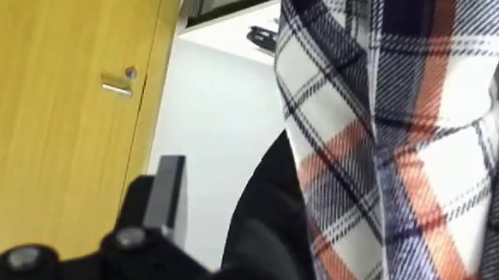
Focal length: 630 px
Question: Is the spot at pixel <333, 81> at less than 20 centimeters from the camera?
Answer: No

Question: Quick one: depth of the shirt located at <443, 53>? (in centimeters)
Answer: Approx. 27.8 centimeters

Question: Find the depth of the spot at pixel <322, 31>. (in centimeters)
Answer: Approx. 36.3 centimeters

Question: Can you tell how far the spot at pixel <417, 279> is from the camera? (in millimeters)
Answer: Approx. 282 millimeters

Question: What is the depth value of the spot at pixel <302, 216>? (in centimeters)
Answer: Approx. 49.8 centimeters

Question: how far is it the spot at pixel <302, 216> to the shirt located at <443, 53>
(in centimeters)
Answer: Approx. 24.6 centimeters

